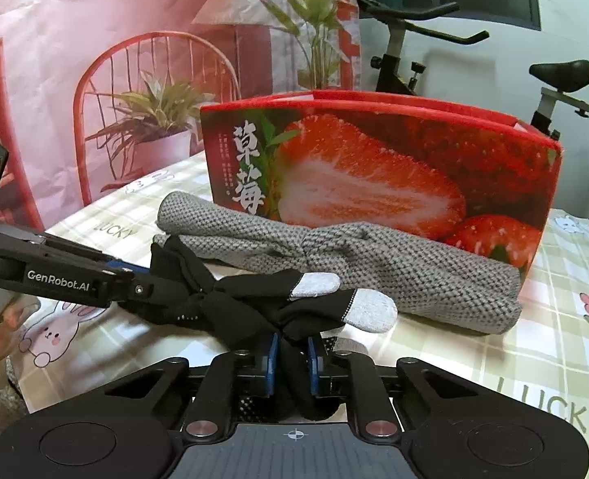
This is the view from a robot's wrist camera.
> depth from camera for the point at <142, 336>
I'd say 18.9 cm.
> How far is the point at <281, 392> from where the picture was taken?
12.8 cm or so.
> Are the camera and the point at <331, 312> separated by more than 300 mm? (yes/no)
no
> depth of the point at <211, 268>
24.7 cm from the camera.
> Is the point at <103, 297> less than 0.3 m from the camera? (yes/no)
yes
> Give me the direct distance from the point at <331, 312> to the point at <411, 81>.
~110.3 cm
